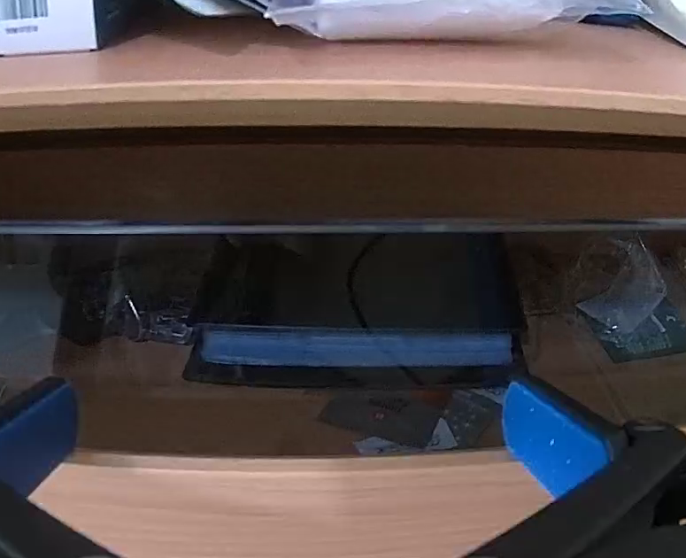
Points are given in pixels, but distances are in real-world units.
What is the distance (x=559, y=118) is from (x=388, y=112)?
0.051 m

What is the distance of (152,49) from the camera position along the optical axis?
0.201m

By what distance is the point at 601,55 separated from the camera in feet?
0.697

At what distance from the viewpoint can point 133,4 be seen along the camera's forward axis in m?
0.225

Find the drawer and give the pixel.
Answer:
(277, 499)

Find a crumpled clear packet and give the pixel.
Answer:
[622, 295]

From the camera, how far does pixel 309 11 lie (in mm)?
194

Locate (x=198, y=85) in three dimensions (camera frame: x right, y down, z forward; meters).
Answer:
(-0.039, -0.053, 0.172)

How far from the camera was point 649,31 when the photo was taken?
0.252 m

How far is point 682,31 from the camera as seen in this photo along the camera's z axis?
0.729ft

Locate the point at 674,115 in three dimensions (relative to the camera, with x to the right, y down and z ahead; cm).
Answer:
(10.2, -4.8, 18.0)

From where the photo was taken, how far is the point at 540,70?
0.635 ft

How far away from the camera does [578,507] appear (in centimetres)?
7.4

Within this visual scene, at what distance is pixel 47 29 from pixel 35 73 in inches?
1.03
